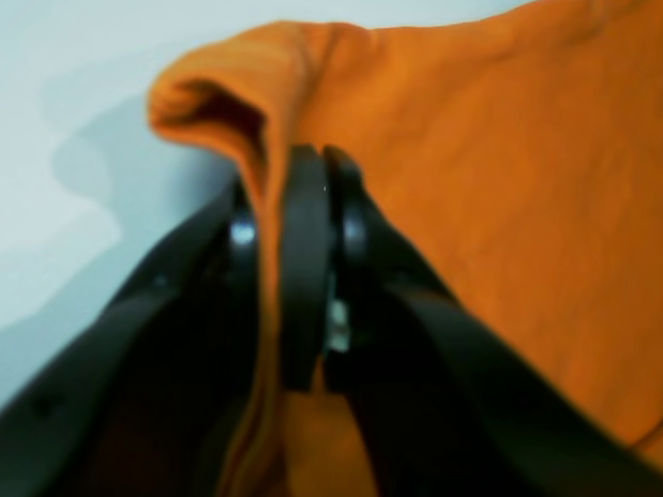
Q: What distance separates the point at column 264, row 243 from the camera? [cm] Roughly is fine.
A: I'd say 10 centimetres.
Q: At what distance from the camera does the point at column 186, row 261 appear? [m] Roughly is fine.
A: The camera is 0.09 metres from the point at column 186, row 261.
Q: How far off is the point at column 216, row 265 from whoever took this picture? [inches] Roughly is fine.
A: Looks like 4 inches.
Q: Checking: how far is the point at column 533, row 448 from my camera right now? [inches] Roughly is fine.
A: Around 2 inches.
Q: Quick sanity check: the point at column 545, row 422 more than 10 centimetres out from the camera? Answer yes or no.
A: No.
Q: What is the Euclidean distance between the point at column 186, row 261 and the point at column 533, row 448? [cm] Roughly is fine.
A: Just about 5 centimetres.
